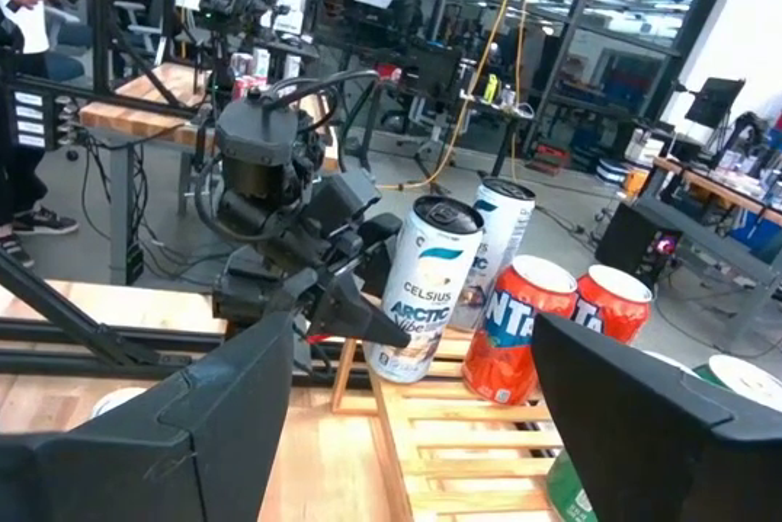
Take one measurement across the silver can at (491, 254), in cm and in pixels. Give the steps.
Real size ≈ 15.3 cm
Opposite edges: (473, 328), (510, 182)
Apparent size = √((510 - 473)² + (328 - 182)²) = 151 px
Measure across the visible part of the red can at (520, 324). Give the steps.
Real size ≈ 12.7 cm
Opposite edges: (486, 398), (550, 263)
Apparent size = √((550 - 486)² + (398 - 263)²) = 149 px
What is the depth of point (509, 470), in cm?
35.3
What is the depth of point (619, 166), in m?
5.320
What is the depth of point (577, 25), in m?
4.743
